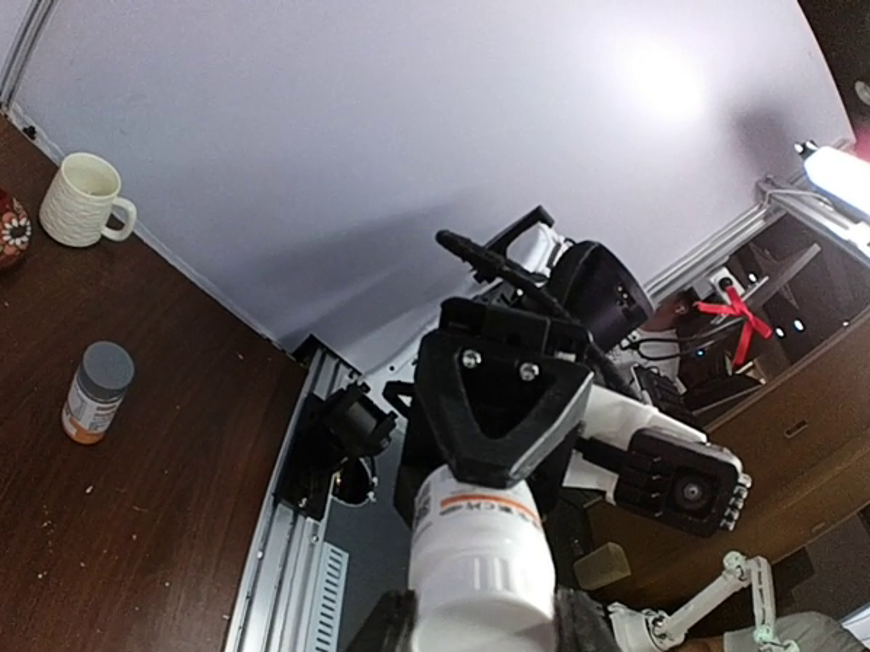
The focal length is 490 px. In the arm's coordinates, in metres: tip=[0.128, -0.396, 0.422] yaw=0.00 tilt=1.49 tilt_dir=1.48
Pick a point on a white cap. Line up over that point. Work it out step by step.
White cap: at (485, 638)
Where the gripper would land: (483, 616)
Gap right in the picture ≈ -0.007 m
Gap up in the picture ≈ -0.010 m
Picture right, in the arm's axes = (cos(yaw), sin(yaw)) = (cos(0.00), sin(0.00)) = (1.000, 0.000)
Picture up, in the arm's axes = (-sin(yaw), cos(yaw)) = (0.000, 1.000)
Move = gap right × picture right + gap up × picture up = -0.007 × (1.000, 0.000) + (-0.010) × (0.000, 1.000) = (-0.007, -0.010) m
New position = tip + move = (0.128, -0.396) + (-0.007, -0.010) = (0.121, -0.406) m
Length of the move = √((-0.007)² + (-0.010)²) = 0.012 m
Lined up before the move (within 0.02 m)? 0.012 < 0.02, so yes
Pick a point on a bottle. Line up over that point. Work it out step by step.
Bottle: at (105, 373)
Where the gripper would land: (483, 616)
Gap right in the picture ≈ -0.161 m
Gap up in the picture ≈ 0.230 m
Picture right, in the arm's axes = (cos(yaw), sin(yaw)) = (cos(0.00), sin(0.00)) = (1.000, 0.000)
Picture up, in the arm's axes = (-sin(yaw), cos(yaw)) = (0.000, 1.000)
Move = gap right × picture right + gap up × picture up = -0.161 × (1.000, 0.000) + 0.230 × (0.000, 1.000) = (-0.161, 0.230) m
New position = tip + move = (0.128, -0.396) + (-0.161, 0.230) = (-0.033, -0.166) m
Length of the move = √((-0.161)² + 0.230²) = 0.281 m
Lined up before the move (within 0.02 m)? 0.281 ≥ 0.02, so no
